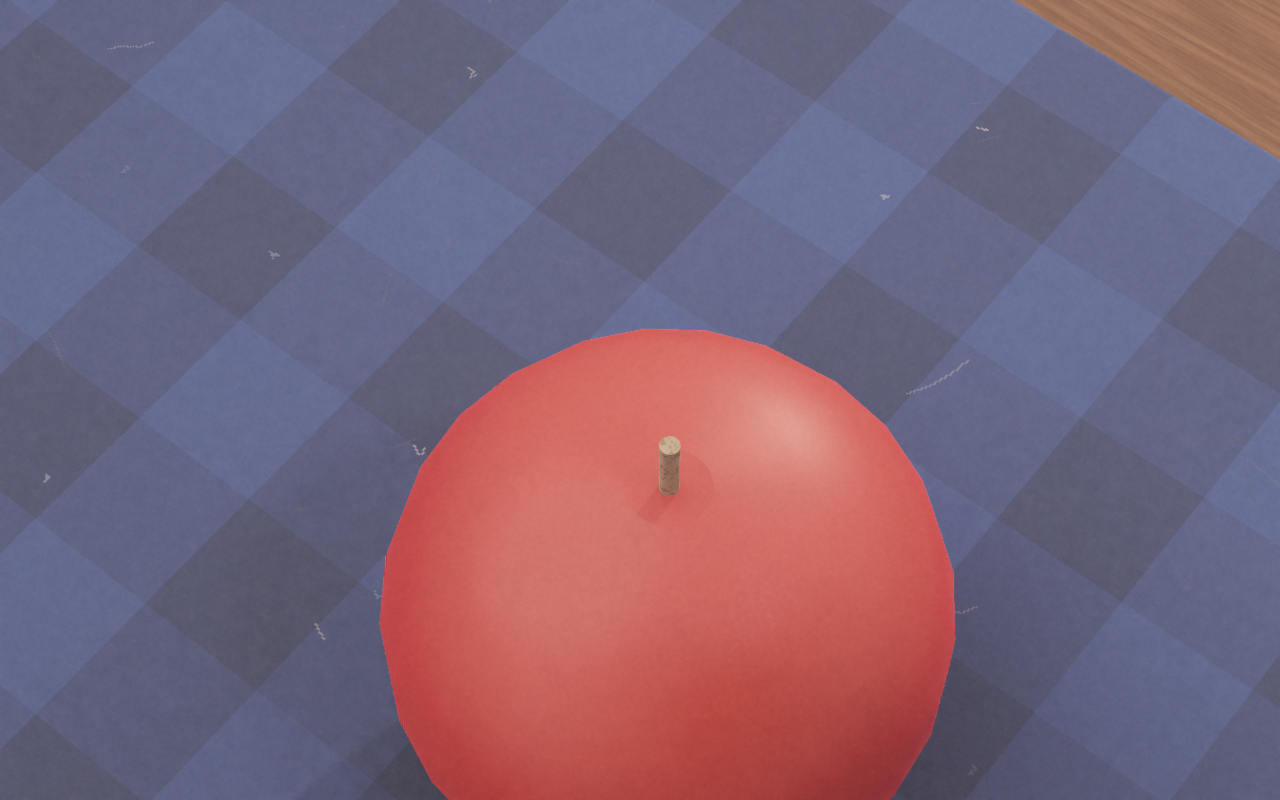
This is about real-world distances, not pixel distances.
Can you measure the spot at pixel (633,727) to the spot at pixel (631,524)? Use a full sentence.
The segment joining the spot at pixel (633,727) and the spot at pixel (631,524) has a length of 0.024 m.
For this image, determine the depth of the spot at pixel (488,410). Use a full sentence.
The spot at pixel (488,410) is at a depth of 0.347 m.
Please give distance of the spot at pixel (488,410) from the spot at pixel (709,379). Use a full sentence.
Taking depth into account, the spot at pixel (488,410) and the spot at pixel (709,379) are 0.029 m apart.
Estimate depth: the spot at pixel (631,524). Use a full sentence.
The spot at pixel (631,524) appears at a camera distance of 0.326 m.
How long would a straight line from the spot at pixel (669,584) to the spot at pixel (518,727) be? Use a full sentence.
The Euclidean distance from the spot at pixel (669,584) to the spot at pixel (518,727) measures 0.025 m.
